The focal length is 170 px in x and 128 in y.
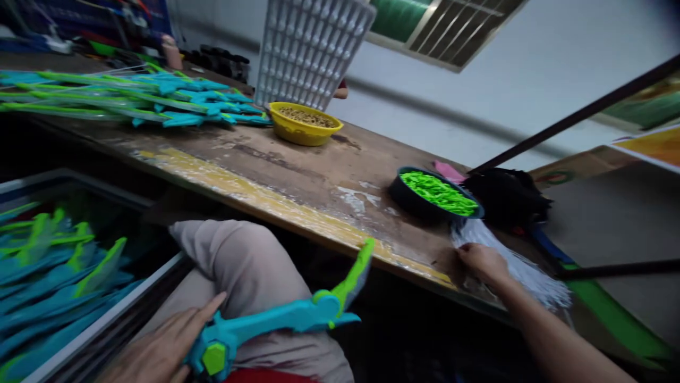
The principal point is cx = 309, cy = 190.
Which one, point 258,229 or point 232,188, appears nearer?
point 258,229

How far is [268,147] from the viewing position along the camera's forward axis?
60.1cm

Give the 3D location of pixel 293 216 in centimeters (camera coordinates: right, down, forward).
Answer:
(-3.6, 7.9, 38.1)

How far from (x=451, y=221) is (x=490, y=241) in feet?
0.354

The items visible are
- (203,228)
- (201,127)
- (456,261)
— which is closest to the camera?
(203,228)

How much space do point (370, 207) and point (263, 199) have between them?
0.310m

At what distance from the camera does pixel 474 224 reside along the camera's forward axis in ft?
1.766

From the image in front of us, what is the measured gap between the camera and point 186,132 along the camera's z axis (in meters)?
0.521

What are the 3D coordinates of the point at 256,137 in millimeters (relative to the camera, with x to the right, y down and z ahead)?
(-204, -273, 636)

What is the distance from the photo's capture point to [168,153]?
42.7 cm

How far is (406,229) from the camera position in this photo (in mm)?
471

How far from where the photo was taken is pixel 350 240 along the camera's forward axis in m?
0.377

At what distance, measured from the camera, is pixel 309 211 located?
0.408m

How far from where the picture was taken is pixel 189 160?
0.428 metres

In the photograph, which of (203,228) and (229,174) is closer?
(203,228)

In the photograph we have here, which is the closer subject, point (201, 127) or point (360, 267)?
point (360, 267)

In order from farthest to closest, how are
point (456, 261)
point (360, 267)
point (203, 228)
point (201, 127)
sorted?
point (201, 127) → point (456, 261) → point (203, 228) → point (360, 267)

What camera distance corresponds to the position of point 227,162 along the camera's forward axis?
466 millimetres

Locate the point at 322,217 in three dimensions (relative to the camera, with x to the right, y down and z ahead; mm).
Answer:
(32, 88, 405)

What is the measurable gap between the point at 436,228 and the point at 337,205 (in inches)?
13.44

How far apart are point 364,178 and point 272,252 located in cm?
46.7

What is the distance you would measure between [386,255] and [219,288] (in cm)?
34.8

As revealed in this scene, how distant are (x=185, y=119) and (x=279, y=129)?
0.980 ft
